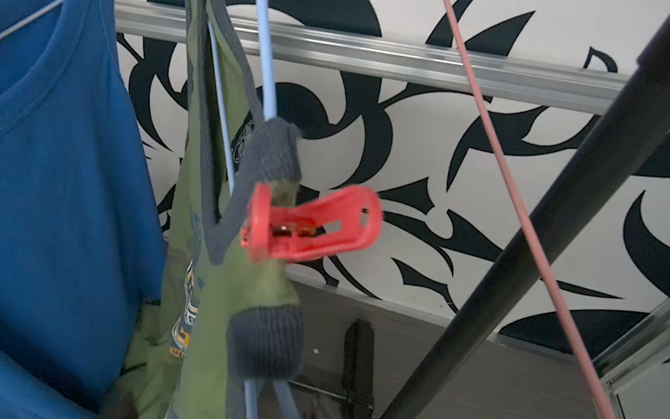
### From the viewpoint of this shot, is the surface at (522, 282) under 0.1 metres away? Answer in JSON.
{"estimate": false}

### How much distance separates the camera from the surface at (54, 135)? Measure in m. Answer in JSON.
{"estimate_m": 0.292}

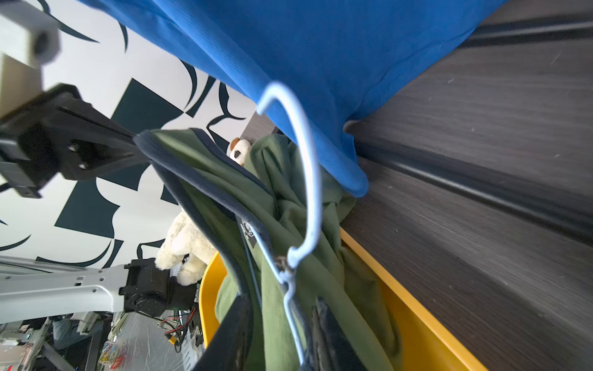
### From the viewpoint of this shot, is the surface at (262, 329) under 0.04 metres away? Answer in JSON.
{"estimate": false}

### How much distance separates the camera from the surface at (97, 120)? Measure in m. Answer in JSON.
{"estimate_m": 0.207}

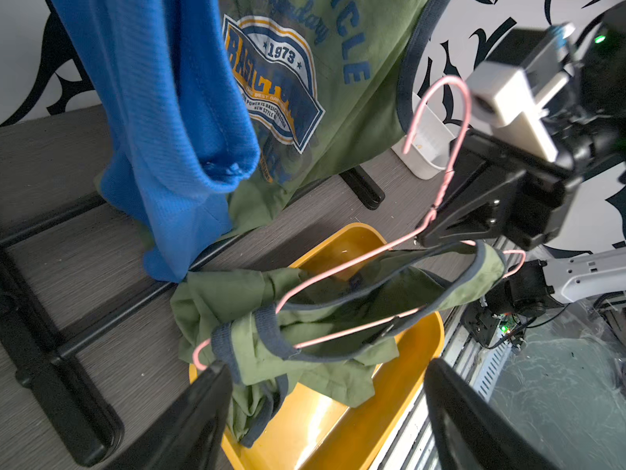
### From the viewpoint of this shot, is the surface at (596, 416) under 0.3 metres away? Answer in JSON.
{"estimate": false}

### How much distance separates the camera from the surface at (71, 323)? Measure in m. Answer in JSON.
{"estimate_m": 0.354}

